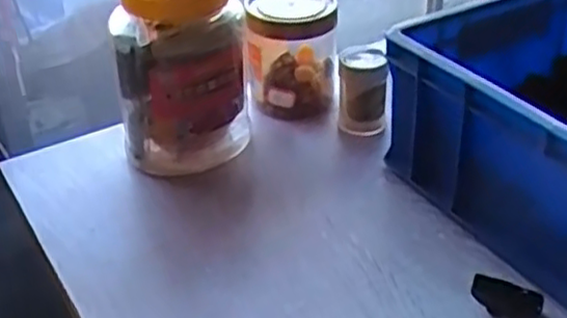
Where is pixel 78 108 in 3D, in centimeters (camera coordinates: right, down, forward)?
(-34.1, -8.4, 118.8)

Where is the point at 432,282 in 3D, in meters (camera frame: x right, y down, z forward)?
(0.106, 0.087, 0.505)

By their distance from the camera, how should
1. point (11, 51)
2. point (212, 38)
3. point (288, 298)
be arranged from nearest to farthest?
point (288, 298) → point (212, 38) → point (11, 51)

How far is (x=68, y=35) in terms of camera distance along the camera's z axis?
1065 millimetres

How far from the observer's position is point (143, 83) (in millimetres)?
582

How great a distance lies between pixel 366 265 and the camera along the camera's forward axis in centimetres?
52.3

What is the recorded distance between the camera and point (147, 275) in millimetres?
551

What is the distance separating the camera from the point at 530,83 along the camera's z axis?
0.636 metres

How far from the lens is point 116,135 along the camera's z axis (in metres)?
0.656

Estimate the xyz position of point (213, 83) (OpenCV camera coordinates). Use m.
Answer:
(-0.058, -0.062, 0.590)

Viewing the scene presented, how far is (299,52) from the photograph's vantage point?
0.732m

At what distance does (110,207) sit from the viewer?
0.597 meters

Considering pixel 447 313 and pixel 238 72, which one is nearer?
pixel 447 313

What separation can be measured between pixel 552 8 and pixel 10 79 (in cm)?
79.3

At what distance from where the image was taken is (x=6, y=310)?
4.171ft

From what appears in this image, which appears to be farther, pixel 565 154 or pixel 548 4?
pixel 548 4

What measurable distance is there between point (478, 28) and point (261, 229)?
248mm

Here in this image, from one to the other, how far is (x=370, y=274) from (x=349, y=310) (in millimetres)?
37

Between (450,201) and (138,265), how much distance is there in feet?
0.827

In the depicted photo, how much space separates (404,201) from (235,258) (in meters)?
0.148

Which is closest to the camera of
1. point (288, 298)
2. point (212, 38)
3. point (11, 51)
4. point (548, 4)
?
point (288, 298)

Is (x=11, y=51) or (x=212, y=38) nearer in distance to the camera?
(x=212, y=38)

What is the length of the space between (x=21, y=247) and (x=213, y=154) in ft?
1.646
